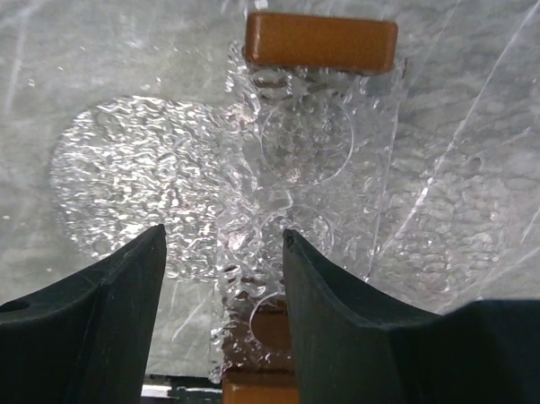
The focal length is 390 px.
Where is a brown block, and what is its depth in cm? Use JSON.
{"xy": [291, 40], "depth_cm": 14.9}
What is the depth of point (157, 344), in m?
0.279
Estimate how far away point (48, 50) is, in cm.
22.6
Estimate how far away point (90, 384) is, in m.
0.074
